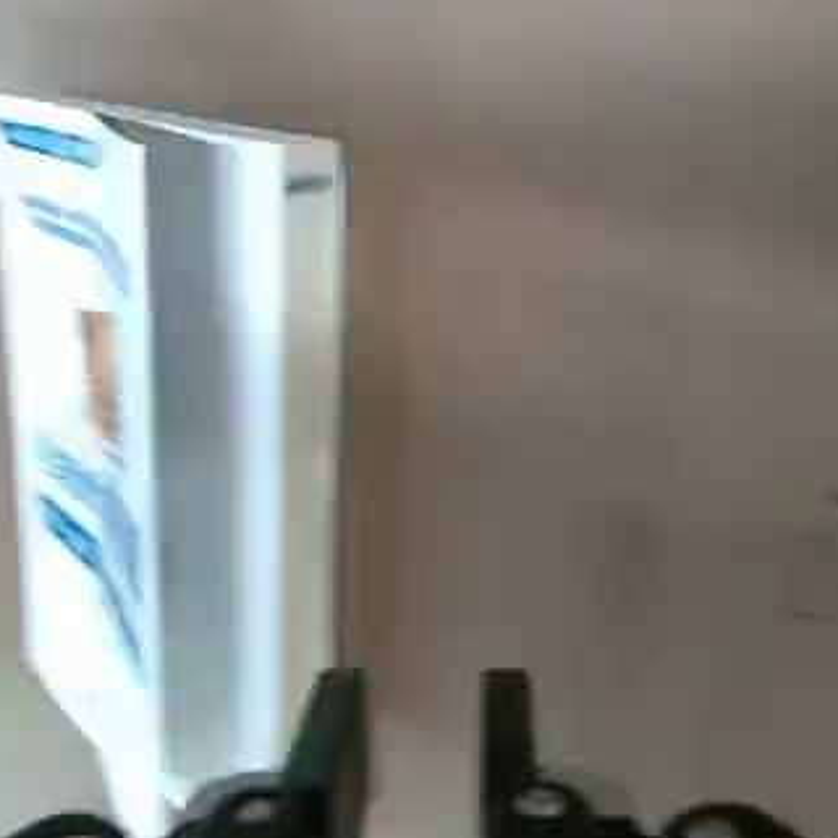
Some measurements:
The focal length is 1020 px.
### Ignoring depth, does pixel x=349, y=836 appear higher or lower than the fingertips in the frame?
Lower.

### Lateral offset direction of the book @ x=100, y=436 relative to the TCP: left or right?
Left.

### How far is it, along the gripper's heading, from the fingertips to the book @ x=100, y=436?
177 millimetres.

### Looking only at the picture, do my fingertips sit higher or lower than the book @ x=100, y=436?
Lower.

